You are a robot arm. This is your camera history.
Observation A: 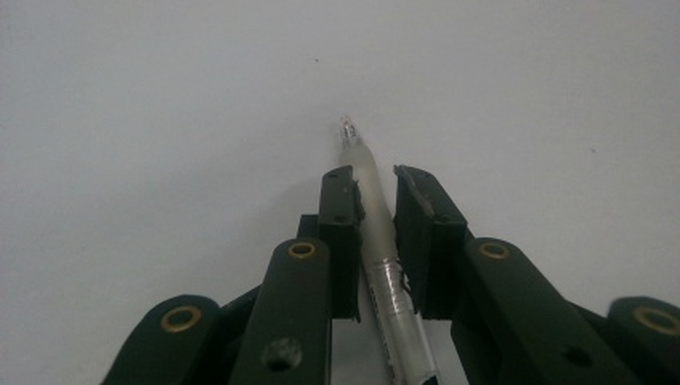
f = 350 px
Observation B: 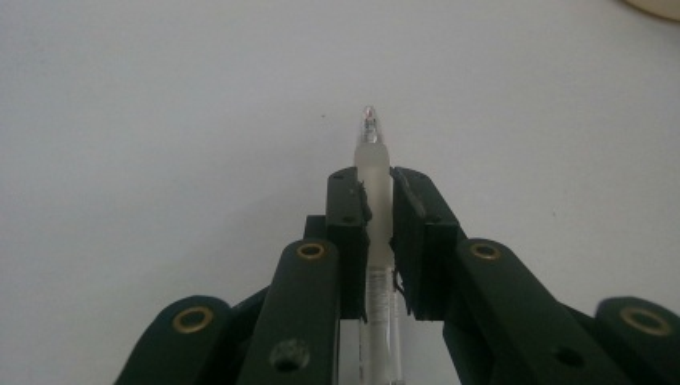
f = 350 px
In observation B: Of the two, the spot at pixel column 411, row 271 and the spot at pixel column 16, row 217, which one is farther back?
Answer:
spot at pixel column 16, row 217
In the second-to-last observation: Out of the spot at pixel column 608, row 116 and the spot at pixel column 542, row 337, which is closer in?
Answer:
spot at pixel column 542, row 337
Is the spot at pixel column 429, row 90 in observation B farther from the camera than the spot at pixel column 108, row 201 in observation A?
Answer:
Yes.
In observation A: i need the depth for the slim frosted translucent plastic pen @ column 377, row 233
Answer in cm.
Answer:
9.5
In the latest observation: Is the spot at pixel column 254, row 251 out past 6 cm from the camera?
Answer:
Yes.
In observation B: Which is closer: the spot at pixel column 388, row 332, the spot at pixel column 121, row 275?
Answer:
spot at pixel column 388, row 332
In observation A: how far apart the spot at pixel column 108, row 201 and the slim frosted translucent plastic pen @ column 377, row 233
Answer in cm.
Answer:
9.1
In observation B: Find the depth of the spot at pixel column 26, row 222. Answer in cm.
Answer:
12.7
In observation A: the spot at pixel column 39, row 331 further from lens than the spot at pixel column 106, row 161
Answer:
No.
